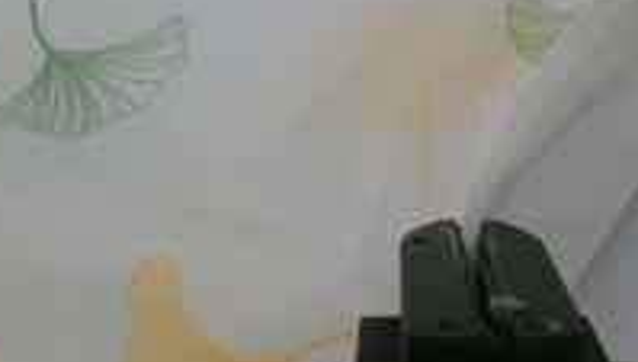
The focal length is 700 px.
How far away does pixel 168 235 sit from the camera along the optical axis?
15.7cm

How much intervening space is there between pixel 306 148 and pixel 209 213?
2.5 cm

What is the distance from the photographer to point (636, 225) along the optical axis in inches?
4.26

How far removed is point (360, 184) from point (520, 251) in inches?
2.01

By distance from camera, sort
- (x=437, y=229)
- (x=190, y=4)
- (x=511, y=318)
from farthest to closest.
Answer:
1. (x=190, y=4)
2. (x=437, y=229)
3. (x=511, y=318)

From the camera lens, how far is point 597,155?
11.4 cm

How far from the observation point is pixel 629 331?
0.11m

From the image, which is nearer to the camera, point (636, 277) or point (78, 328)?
point (636, 277)

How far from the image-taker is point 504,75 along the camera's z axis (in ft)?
0.44

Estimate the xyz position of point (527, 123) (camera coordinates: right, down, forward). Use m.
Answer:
(0.035, -0.010, 0.115)

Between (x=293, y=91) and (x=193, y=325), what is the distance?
0.06 m

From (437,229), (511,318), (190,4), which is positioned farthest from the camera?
(190,4)

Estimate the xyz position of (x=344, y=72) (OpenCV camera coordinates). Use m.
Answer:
(0.006, -0.024, 0.157)

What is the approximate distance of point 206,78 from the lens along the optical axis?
0.17 metres

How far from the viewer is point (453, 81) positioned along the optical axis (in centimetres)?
13.9

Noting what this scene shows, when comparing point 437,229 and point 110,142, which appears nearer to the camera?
point 437,229

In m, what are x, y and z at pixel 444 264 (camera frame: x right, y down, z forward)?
(0.017, 0.011, 0.091)

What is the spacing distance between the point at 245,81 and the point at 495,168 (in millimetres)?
74

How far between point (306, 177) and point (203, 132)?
3.1 centimetres

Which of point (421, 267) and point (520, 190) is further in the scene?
point (520, 190)

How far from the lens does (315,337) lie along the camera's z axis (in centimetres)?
12.4

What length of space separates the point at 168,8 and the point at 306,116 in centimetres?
5.2

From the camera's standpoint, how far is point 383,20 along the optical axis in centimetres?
16.1
